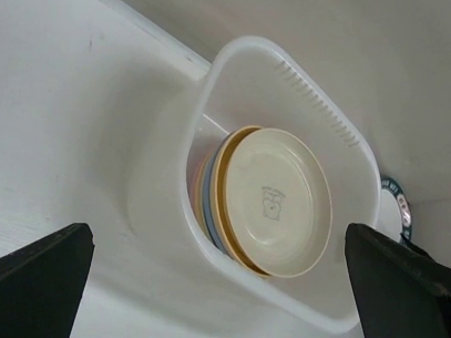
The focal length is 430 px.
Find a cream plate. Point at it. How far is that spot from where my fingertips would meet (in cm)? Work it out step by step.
Where the fingertips would meet: at (224, 232), depth ≈ 14.9 cm
Cream plate: at (278, 203), depth ≈ 59.9 cm
Forward = object depth - fingertip depth = 59.9 - 14.9 = 45.0 cm
Right of the fingertips ≈ 5.8 cm
Down from the fingertips ≈ 1.0 cm
Straight-line distance = sqrt(forward^2 + right^2 + down^2) = sqrt(45.0^2 + 5.8^2 + 1.0^2) = 45.4 cm
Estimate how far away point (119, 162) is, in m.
0.516
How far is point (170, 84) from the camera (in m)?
0.589
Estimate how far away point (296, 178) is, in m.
0.629
